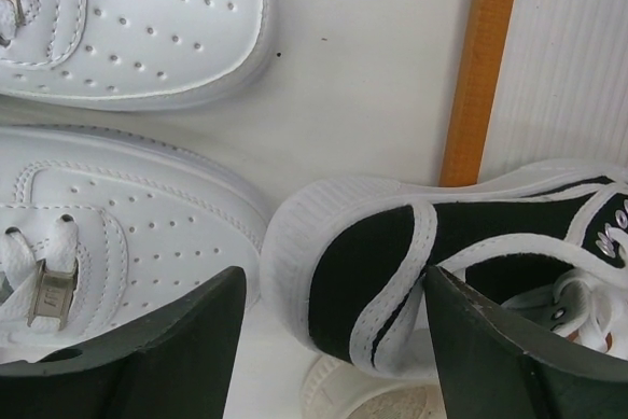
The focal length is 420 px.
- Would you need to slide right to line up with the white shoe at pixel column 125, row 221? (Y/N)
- N
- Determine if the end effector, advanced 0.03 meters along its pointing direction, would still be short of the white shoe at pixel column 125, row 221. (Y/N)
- N
